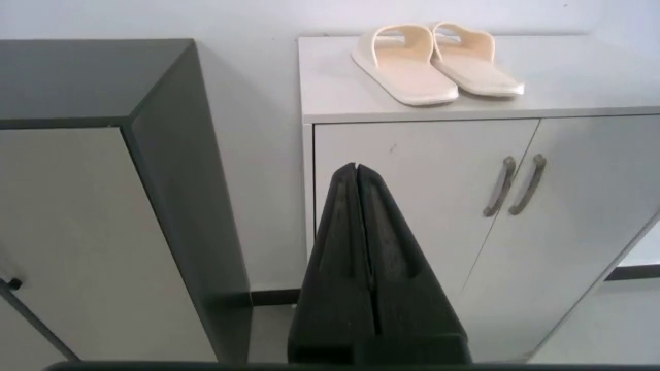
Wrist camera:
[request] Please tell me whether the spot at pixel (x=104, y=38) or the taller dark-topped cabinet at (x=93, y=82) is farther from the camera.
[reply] the spot at pixel (x=104, y=38)
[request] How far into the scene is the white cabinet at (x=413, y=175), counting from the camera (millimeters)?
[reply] about 369 mm
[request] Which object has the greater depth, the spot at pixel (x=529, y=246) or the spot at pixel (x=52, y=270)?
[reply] the spot at pixel (x=529, y=246)
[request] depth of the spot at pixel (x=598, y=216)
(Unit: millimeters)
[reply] about 448 mm
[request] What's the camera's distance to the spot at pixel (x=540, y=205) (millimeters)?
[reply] about 421 mm
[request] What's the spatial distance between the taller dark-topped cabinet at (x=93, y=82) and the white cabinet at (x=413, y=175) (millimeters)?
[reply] about 361 mm
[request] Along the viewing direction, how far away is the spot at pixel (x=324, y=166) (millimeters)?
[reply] about 354 mm
